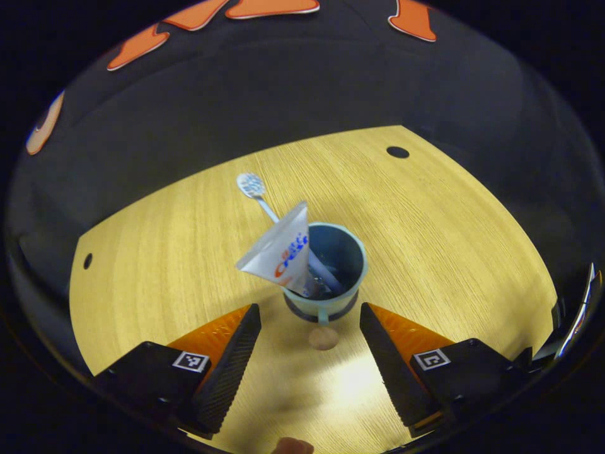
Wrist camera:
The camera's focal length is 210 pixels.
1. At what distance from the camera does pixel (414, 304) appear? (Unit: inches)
9.1 in
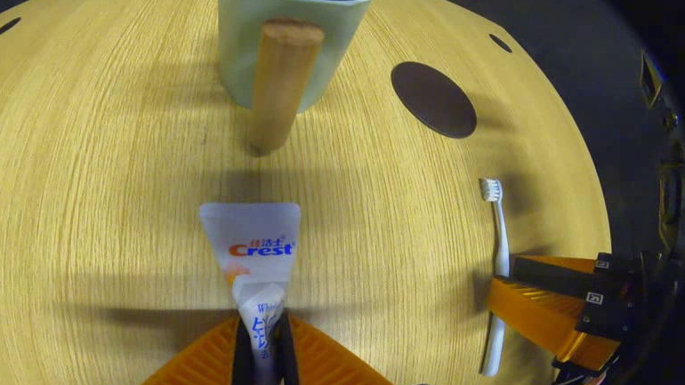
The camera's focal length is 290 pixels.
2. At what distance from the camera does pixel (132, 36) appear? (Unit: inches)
5.8 in
